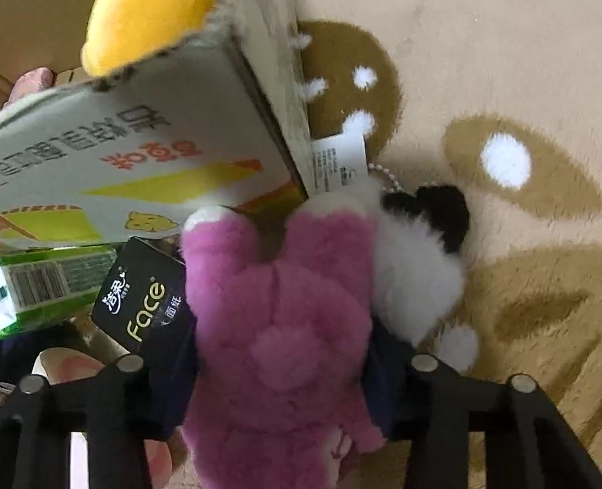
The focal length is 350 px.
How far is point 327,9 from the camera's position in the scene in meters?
0.17

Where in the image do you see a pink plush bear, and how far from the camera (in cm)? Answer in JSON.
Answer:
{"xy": [278, 330], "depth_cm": 8.8}

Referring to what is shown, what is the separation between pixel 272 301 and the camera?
91mm

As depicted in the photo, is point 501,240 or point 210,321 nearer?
point 210,321

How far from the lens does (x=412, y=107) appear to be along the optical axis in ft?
0.49

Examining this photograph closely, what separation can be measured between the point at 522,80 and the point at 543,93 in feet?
0.04

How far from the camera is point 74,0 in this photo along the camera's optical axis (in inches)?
5.23

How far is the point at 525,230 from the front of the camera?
127 millimetres

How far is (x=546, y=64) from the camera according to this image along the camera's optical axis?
142 mm

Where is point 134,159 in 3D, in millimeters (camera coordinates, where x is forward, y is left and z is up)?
(71, 38, 19)

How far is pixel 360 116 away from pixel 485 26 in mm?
106

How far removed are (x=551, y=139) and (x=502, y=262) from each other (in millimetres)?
71

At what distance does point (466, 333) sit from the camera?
0.12m

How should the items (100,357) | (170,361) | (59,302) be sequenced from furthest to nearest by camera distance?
(100,357), (59,302), (170,361)

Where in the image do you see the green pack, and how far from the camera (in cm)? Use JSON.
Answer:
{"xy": [31, 291], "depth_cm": 9.7}

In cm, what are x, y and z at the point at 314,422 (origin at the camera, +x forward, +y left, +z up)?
(9.2, -0.5, -5.2)

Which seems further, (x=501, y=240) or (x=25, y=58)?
(x=25, y=58)

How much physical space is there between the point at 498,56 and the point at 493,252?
11.0 centimetres

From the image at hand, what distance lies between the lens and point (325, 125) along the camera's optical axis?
0.504ft
